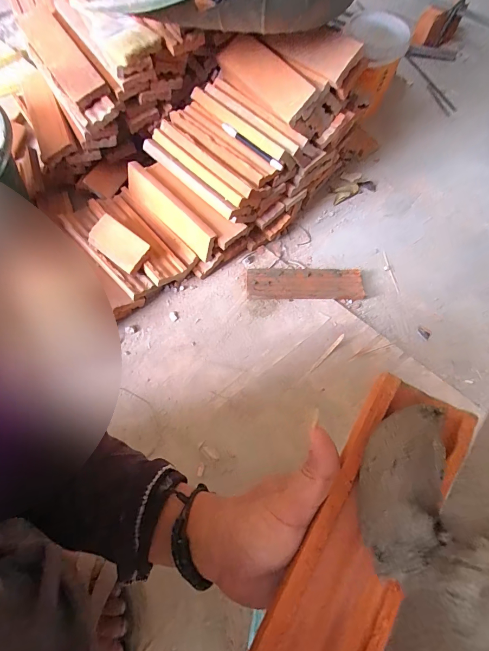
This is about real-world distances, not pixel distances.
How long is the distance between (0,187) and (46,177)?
0.140 metres

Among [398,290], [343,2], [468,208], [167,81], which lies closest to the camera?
[343,2]

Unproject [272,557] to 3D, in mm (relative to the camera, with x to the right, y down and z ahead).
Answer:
(17, 137, 199)

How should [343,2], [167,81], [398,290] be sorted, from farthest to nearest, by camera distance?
[398,290], [167,81], [343,2]

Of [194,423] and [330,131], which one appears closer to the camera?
[194,423]

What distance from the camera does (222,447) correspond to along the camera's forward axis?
0.501 meters

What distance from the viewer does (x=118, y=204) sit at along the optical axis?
0.666 m

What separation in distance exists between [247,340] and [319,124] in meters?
0.401

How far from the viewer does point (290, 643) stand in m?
0.190

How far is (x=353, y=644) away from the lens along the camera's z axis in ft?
0.612

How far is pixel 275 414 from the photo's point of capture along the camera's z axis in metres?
0.531

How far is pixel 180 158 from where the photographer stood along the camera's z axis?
60.9 cm

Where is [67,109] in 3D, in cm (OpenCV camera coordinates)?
(-29.4, -35.9, 55.9)

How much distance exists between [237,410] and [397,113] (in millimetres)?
965

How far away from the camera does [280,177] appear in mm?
592

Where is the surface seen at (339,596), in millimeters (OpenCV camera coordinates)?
(55, 156, 193)

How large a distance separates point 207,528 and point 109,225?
535 mm

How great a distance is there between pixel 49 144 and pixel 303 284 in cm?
58.4

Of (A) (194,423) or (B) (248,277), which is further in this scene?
(B) (248,277)

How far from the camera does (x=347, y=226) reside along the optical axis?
0.736 metres

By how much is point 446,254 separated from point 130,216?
0.657 meters

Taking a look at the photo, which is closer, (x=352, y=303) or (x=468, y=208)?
(x=352, y=303)

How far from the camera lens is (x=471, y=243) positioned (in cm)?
74.2
